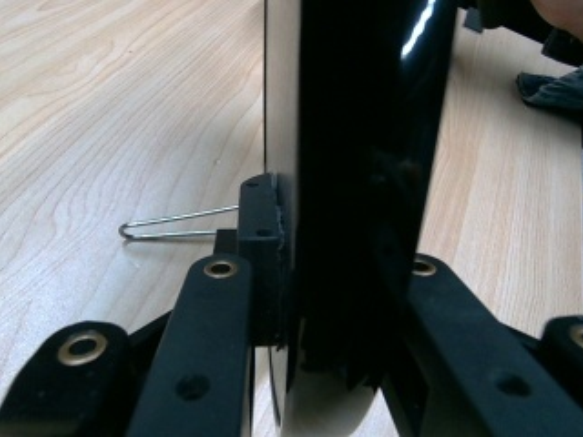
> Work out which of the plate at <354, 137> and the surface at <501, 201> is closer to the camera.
The plate at <354, 137>.
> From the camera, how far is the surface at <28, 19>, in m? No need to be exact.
0.27 metres.
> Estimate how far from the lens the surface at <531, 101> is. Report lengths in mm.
360 millimetres.
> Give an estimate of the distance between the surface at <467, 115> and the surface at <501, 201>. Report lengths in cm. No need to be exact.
9 centimetres.
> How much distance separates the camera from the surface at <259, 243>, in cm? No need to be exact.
8 centimetres.
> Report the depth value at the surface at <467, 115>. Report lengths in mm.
327 millimetres.
